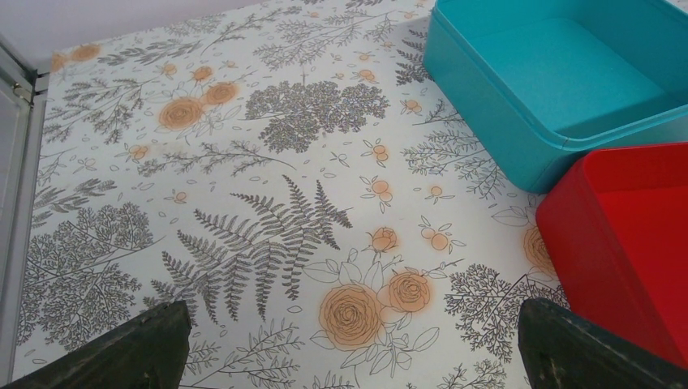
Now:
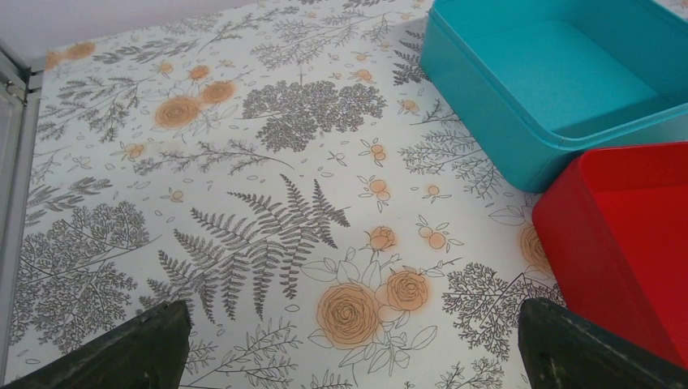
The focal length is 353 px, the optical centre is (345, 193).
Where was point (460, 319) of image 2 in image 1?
[462, 321]
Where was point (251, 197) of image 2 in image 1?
[254, 198]
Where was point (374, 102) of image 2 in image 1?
[377, 102]
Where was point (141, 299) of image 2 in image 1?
[145, 300]
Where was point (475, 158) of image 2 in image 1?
[478, 158]
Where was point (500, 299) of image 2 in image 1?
[503, 301]
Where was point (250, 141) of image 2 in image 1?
[253, 142]
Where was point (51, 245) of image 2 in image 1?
[57, 247]
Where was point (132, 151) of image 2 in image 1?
[136, 152]
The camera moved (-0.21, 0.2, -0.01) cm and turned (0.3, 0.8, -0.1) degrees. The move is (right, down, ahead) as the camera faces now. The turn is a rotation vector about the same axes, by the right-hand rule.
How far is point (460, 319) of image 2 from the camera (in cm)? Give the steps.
Match in image 1: (462, 321)
Lens distortion: small
With the camera's turn undone = (462, 321) rotated by (-0.3, -0.8, 0.1) degrees = (457, 323)
Shift in y = 323 − 319 = 4 px, too small to triangulate
Estimated depth ≈ 21.9 cm
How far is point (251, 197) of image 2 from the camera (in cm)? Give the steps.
Match in image 1: (254, 198)
Lens distortion: small
With the camera's turn undone = (254, 198) rotated by (-0.3, -0.8, 0.1) degrees = (249, 200)
Shift in y = 200 − 197 = 3 px, too small to triangulate
Estimated depth ≈ 26.9 cm
